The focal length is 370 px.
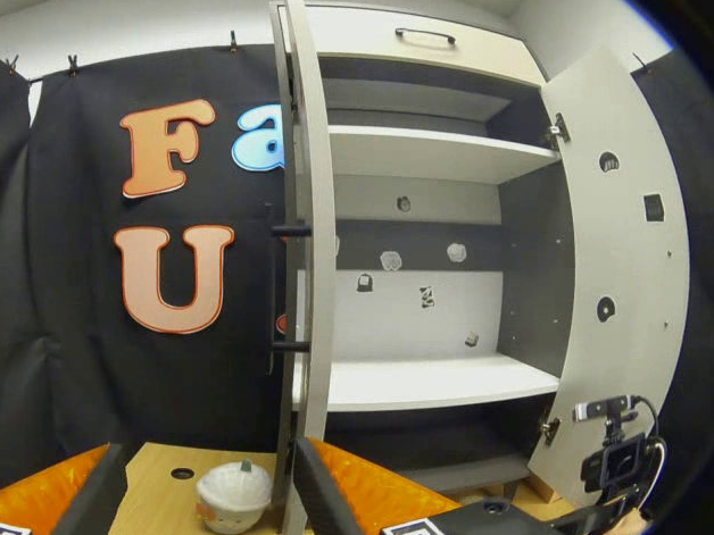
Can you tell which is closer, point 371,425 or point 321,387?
point 321,387

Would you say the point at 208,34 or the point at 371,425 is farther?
the point at 208,34

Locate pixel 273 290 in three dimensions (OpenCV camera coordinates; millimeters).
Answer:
(-227, 71, 973)

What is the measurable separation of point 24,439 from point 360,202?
1204 mm

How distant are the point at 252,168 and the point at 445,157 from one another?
559 millimetres

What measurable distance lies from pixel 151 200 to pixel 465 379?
98.5 centimetres

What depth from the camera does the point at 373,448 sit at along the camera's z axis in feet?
2.32

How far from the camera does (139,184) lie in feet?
3.05

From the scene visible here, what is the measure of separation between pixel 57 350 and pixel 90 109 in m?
0.98

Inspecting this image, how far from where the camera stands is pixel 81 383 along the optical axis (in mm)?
831

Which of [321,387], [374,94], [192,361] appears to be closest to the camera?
[321,387]

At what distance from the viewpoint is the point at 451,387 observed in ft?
2.01

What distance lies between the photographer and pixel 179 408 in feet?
3.10

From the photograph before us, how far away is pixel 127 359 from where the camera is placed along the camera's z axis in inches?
35.84

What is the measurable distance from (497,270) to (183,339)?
0.91 m

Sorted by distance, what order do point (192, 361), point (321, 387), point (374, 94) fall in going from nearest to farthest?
point (321, 387)
point (374, 94)
point (192, 361)

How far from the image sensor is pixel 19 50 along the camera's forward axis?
90.0 centimetres

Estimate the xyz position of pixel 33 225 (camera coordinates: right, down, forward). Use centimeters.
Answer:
(-101.6, -17.8, 82.0)

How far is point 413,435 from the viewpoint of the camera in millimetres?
778

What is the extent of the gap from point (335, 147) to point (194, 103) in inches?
26.35

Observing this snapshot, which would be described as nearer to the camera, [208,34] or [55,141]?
[55,141]

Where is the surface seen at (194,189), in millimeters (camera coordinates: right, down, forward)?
(-456, -268, 958)

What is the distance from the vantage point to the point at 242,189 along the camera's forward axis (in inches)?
38.64
